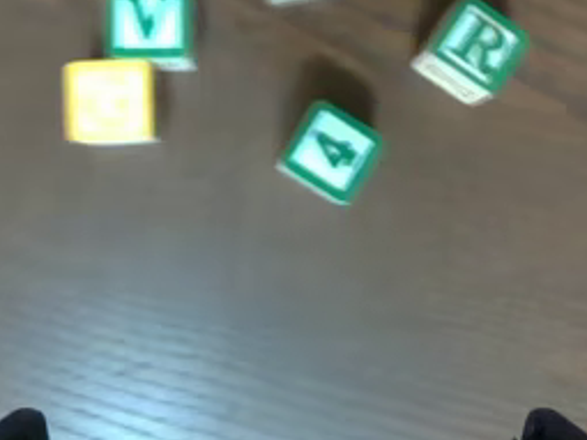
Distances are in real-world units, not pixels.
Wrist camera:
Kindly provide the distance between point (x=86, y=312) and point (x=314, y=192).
10.7cm

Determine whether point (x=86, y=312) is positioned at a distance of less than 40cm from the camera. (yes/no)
yes

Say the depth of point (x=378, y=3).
31.3cm

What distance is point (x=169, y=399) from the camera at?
31.5cm

